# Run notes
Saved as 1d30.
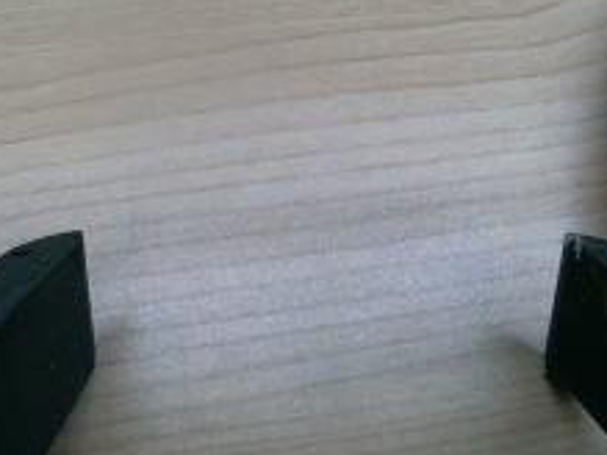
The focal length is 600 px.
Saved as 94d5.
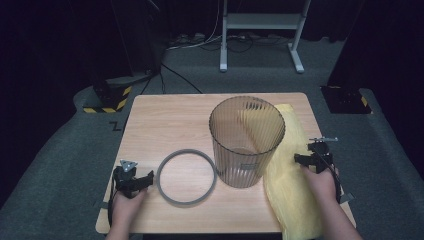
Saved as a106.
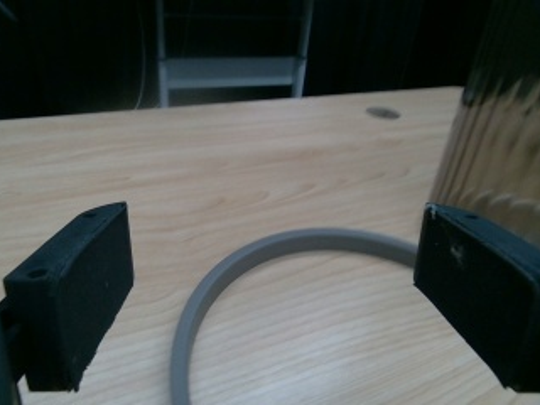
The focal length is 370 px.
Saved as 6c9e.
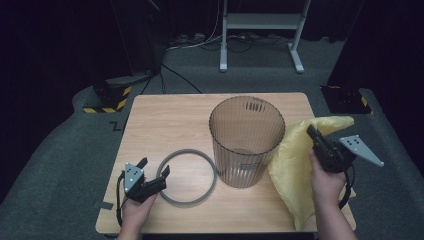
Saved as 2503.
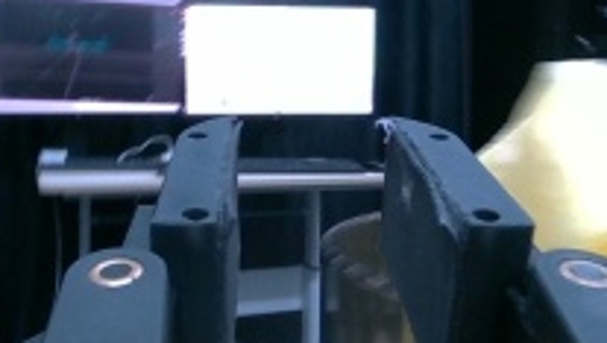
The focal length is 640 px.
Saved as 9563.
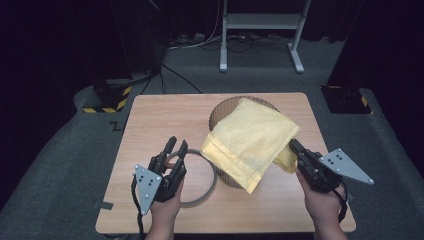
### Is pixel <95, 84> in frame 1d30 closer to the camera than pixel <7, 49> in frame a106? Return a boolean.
True

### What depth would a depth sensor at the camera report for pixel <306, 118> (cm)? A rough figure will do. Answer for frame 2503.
205 centimetres.

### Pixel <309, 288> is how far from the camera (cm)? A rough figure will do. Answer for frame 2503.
209 centimetres.

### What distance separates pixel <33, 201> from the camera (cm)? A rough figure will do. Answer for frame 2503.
193 centimetres.

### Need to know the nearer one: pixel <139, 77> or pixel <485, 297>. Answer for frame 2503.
Pixel <485, 297>.

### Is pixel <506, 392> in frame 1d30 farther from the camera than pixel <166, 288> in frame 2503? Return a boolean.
True

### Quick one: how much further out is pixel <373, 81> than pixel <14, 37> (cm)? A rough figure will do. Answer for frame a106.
84 centimetres.

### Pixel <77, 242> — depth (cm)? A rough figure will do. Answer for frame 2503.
192 centimetres.

